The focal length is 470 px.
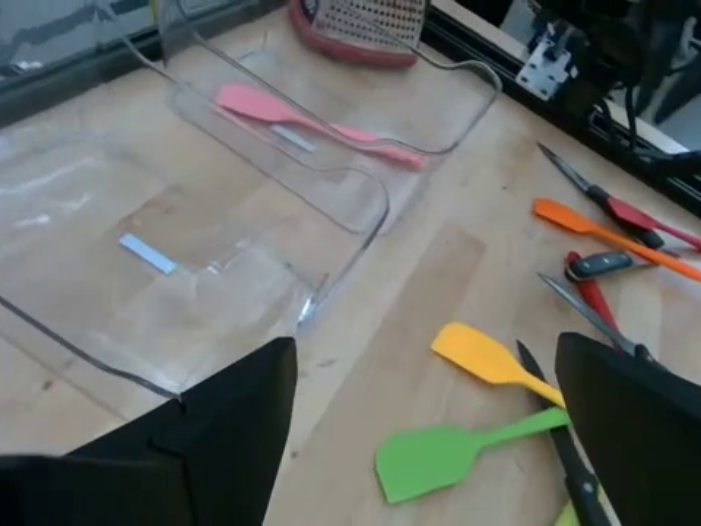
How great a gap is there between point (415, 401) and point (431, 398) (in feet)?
0.042

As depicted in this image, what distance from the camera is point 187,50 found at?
46.0 cm

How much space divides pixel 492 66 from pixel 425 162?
24.4 cm

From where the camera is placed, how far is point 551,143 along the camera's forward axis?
1.895ft

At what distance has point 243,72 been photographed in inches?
18.42

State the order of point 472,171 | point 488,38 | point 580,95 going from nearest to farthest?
1. point 472,171
2. point 580,95
3. point 488,38

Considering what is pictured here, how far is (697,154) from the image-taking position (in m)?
0.556

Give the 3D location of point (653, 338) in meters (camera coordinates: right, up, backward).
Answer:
(0.286, -0.071, -0.426)

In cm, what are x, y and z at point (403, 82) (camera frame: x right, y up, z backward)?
(6.3, 21.1, -55.2)

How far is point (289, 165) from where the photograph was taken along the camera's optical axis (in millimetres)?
414

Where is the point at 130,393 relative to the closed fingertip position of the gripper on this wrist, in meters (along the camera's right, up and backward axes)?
(-0.139, -0.053, -0.160)

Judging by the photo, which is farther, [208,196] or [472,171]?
[472,171]

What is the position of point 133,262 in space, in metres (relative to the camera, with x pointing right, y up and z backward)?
(-0.141, 0.000, -0.316)

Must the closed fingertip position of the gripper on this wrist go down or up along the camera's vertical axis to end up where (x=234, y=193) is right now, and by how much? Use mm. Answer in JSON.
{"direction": "up", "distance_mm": 74}

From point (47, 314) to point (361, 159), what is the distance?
279mm

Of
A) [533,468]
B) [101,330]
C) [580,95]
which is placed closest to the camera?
[101,330]

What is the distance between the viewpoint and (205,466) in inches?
2.56

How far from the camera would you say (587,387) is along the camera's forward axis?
0.292 feet

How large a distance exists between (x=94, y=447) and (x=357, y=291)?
298 millimetres

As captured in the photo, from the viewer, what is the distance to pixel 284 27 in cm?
53.8

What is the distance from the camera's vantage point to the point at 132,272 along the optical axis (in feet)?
1.023

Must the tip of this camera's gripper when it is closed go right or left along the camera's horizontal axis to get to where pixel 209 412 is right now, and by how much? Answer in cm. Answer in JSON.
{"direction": "left", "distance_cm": 3.7}

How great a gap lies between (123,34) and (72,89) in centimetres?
7.3

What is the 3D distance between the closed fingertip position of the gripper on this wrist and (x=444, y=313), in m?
0.268

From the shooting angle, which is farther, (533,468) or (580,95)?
(580,95)

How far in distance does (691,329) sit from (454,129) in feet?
1.056

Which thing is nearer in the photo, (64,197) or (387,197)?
(64,197)
